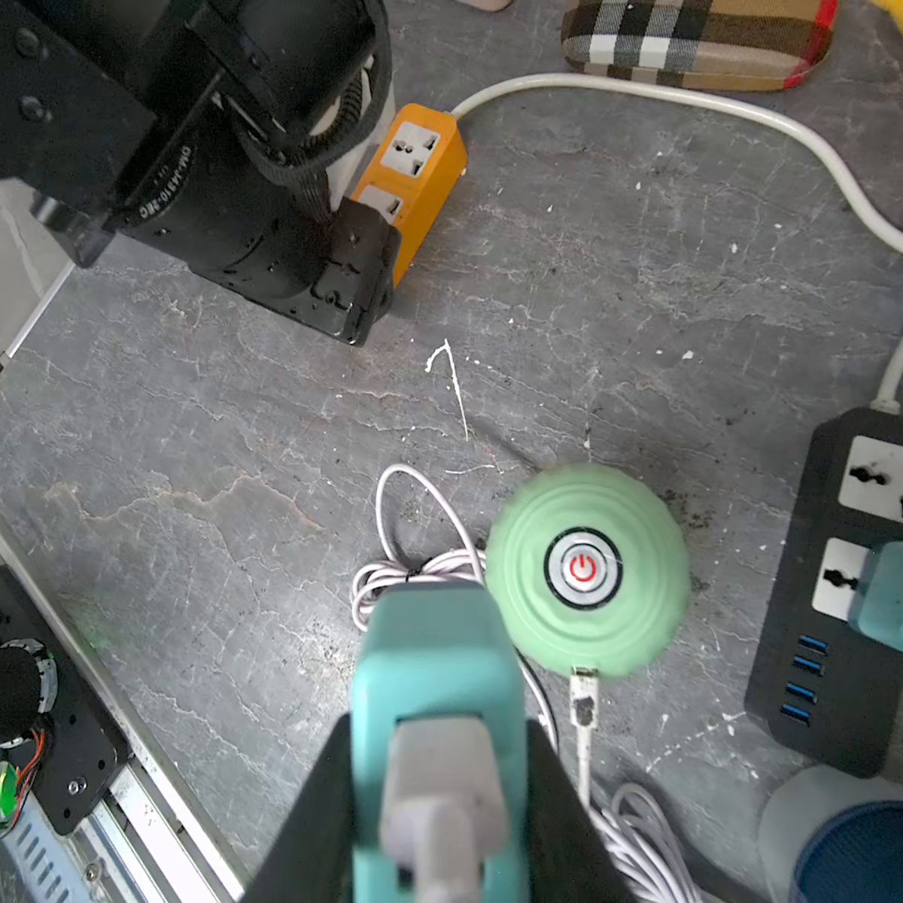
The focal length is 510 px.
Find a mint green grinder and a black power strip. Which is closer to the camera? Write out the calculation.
Mint green grinder: at (588, 578), depth ≈ 19.3 cm
Black power strip: at (824, 688), depth ≈ 23.5 cm
Compare the depths: 19.3 < 23.5
Closer to the camera: mint green grinder
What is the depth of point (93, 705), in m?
0.364
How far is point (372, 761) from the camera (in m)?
0.071
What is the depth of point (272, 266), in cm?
22.6
